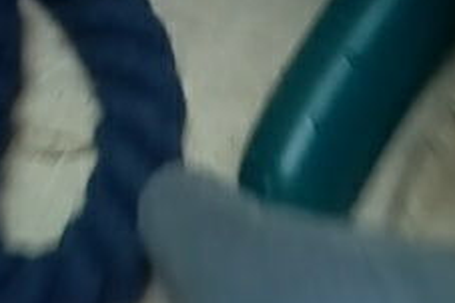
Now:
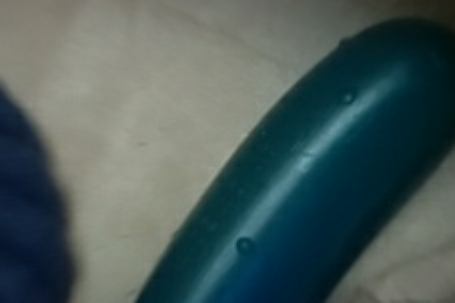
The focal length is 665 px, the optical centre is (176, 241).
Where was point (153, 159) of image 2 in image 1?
[244, 29]
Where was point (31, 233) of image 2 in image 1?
[155, 80]
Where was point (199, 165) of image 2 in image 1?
[283, 32]
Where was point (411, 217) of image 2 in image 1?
out of view
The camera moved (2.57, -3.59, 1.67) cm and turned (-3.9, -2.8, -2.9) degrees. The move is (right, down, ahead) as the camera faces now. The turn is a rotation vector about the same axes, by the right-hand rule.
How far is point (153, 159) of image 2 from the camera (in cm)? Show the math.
Same point in image 1: (244, 29)
Lens distortion: small
Corrected for the turn = (244, 29) rotated by (3.9, 2.8, 2.9) degrees = (291, -19)
Shift in y = -19 - 159 = -178 px
Pixels from centre = -19 - 241 = -260 px
Depth = (focal length × move down - pixels from centre × move ahead) / shift = (665 × (-3.59) - (-260) × 1.67) / (-178) = (-2387.35 - (-434.2)) / (-178) = -1953.15 / (-178) = 11.0 cm
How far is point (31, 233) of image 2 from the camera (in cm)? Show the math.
Same point in image 1: (155, 80)
Lens distortion: small
Corrected for the turn = (155, 80) rotated by (3.9, 2.8, 2.9) degrees = (197, 31)
Shift in y = 31 - 233 = -202 px
Pixels from centre = 31 - 241 = -210 px
Depth = (focal length × move down - pixels from centre × move ahead) / shift = (665 × (-3.59) - (-210) × 1.67) / (-202) = (-2387.35 - (-350.7)) / (-202) = -2036.65 / (-202) = 10.1 cm
